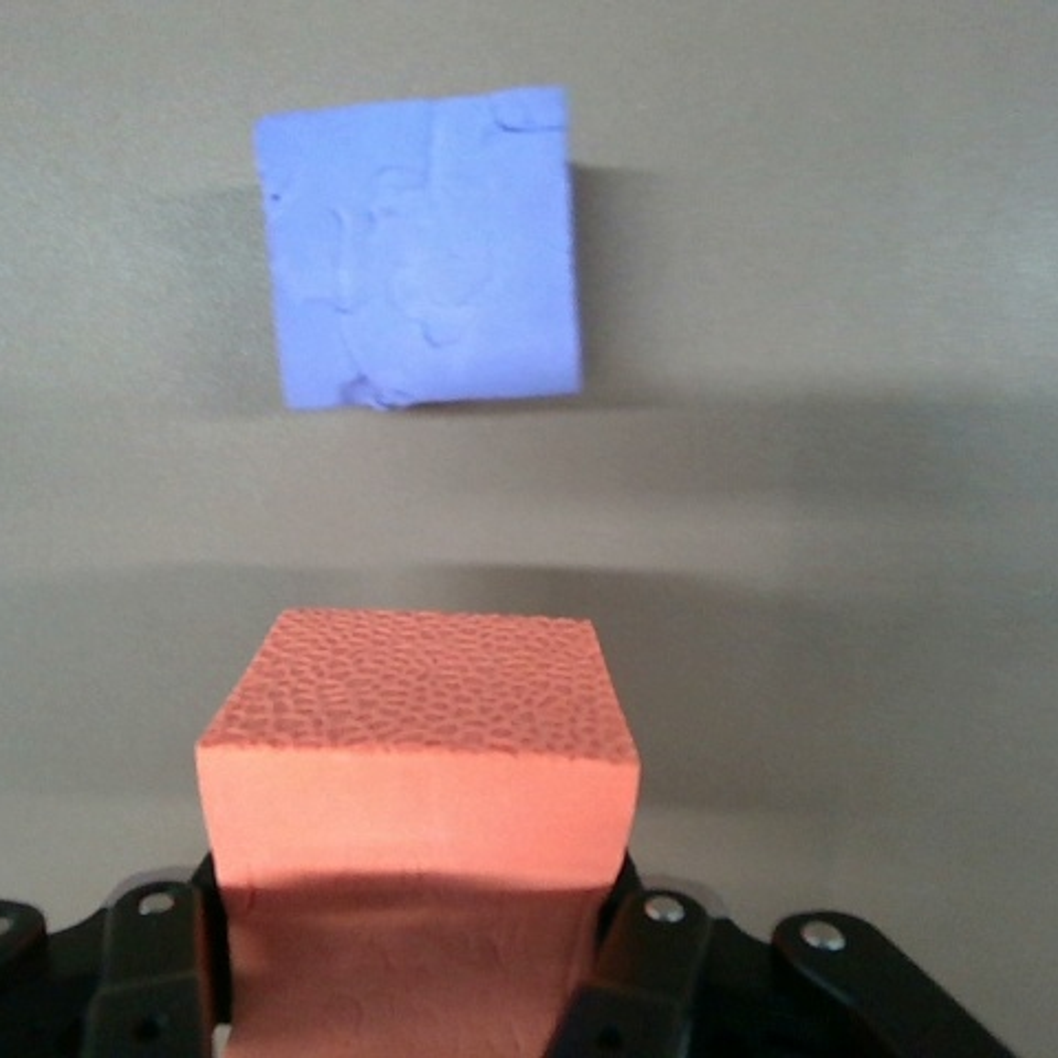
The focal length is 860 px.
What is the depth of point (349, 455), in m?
0.237
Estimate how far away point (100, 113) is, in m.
0.221
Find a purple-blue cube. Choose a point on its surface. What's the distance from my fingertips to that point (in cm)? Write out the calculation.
Where the fingertips would meet: pixel (429, 861), depth ≈ 16.4 cm
Purple-blue cube: pixel (419, 247), depth ≈ 16.9 cm
Forward = object depth − fingertip depth = 16.9 − 16.4 = 0.5 cm
Right of the fingertips ≈ -0.2 cm
Down from the fingertips ≈ -12.0 cm
Total distance = √(forward² + right² + down²) = √(0.5² + (-0.2)² + (-12.0)²) = 12.0 cm
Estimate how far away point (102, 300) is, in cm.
23.2
